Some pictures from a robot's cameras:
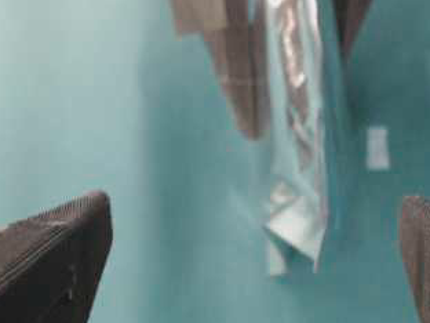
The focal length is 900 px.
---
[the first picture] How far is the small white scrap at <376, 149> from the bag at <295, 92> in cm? About 17.6 centimetres
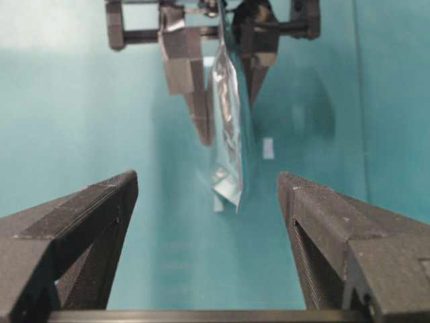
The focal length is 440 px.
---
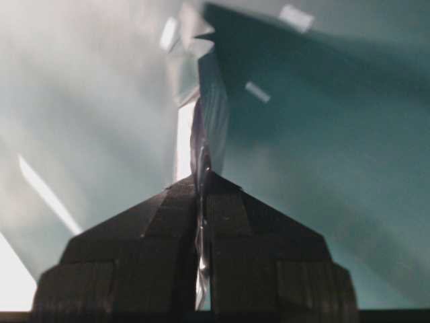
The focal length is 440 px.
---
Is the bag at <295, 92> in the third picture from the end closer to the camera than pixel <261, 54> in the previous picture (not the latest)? Yes
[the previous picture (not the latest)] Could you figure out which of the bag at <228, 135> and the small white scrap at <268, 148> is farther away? The small white scrap
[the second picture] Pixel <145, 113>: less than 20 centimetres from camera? No
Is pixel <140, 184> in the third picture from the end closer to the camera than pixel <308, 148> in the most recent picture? No
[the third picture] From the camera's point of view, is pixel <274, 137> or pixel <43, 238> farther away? Pixel <43, 238>
